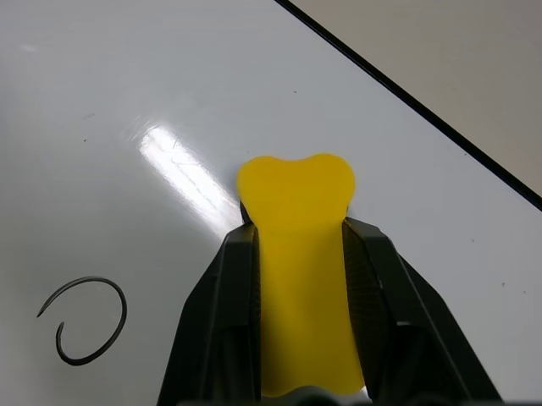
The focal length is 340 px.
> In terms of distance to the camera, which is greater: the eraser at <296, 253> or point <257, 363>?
The eraser at <296, 253>
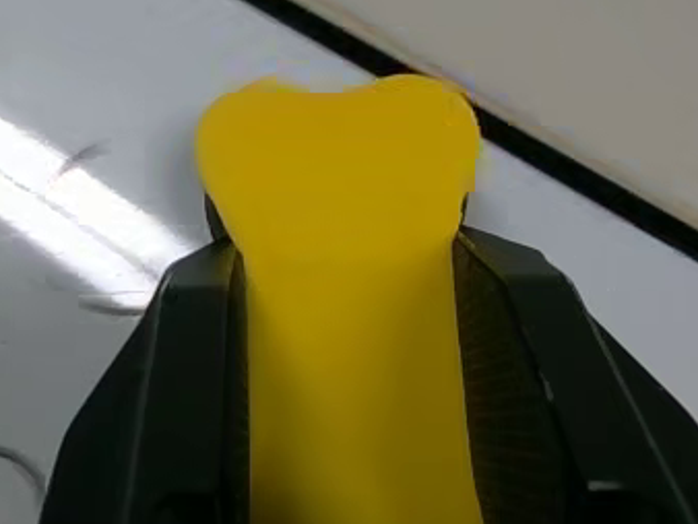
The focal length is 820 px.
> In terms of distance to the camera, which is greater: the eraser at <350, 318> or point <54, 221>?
Point <54, 221>
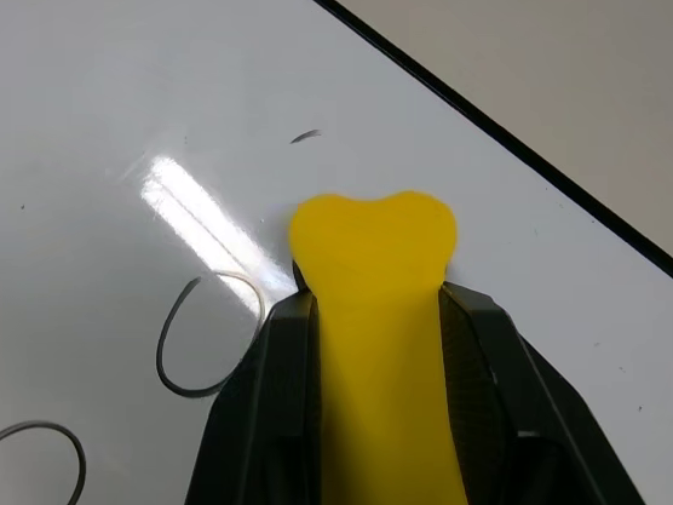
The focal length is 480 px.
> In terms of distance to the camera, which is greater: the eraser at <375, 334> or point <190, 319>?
Point <190, 319>
